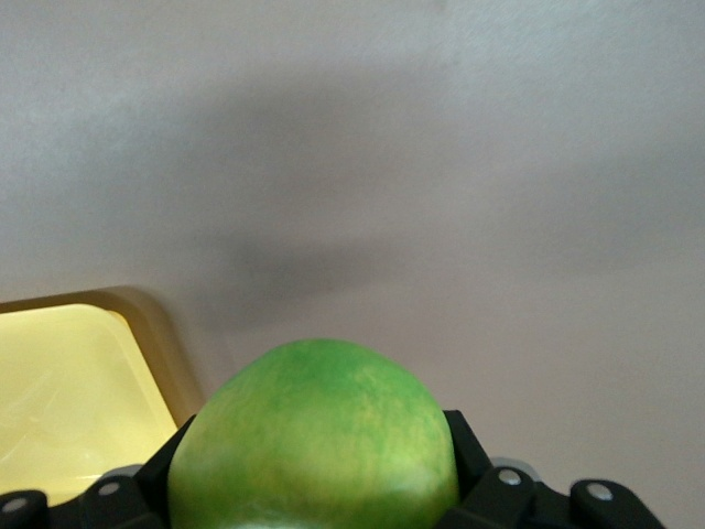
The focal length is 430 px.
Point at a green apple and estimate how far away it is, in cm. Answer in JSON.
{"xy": [324, 435], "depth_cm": 10.1}
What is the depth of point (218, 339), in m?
0.36
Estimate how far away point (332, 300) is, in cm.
34.1
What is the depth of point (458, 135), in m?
0.28
